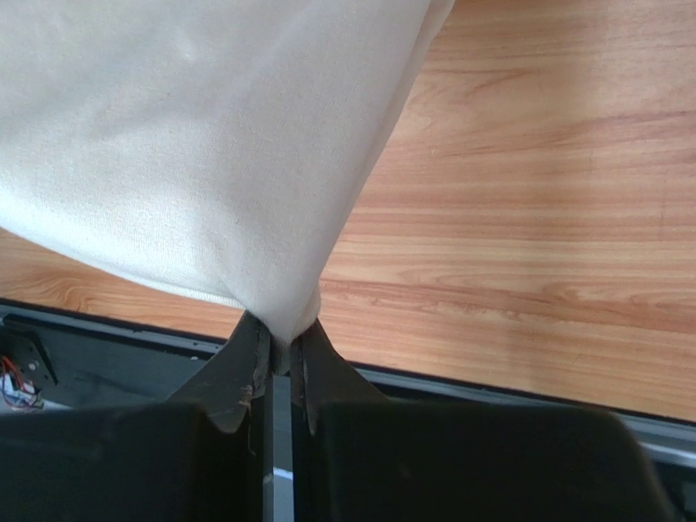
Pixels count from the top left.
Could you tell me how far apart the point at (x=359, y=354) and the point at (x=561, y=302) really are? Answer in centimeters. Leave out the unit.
13.2

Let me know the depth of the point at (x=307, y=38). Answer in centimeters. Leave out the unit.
12.6

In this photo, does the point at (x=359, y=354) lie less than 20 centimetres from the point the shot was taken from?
no

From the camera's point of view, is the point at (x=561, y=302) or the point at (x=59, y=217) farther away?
point at (x=561, y=302)

